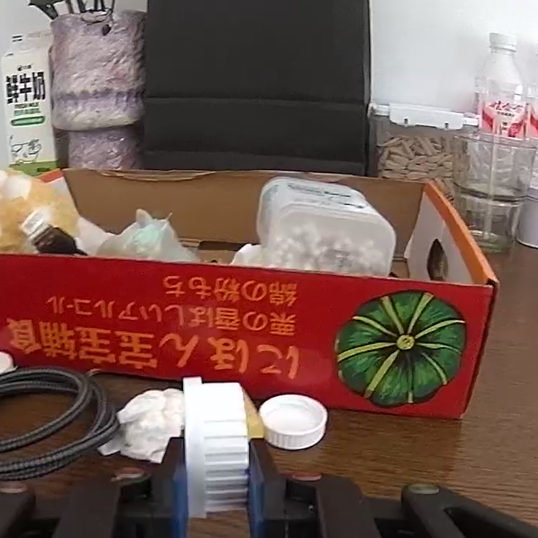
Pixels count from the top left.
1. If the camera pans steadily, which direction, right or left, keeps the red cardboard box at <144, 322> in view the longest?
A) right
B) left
B)
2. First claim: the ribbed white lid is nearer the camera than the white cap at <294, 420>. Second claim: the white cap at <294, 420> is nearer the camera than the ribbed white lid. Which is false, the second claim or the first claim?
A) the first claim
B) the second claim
B)
